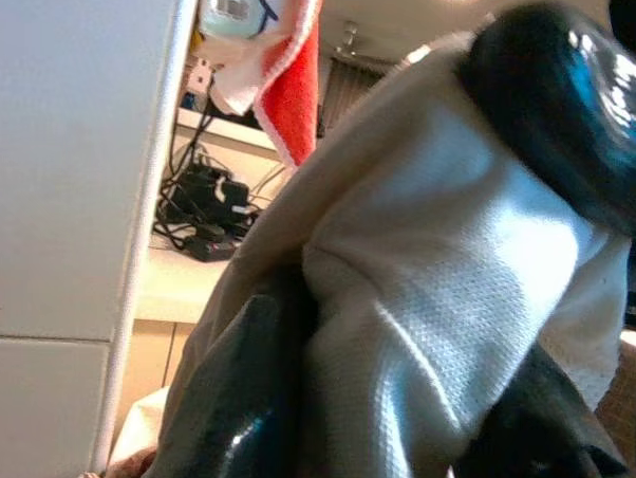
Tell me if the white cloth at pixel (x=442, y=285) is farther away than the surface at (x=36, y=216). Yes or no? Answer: No
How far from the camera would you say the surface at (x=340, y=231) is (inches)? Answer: ~2.9 inches
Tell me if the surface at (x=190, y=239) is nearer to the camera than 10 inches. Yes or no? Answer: No
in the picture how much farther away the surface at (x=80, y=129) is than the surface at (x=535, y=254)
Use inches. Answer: ~6.9 inches
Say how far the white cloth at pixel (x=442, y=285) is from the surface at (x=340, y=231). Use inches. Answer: ~0.9 inches
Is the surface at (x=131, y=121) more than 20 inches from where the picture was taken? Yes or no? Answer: No
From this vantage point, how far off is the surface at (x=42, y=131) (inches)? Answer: ~9.0 inches
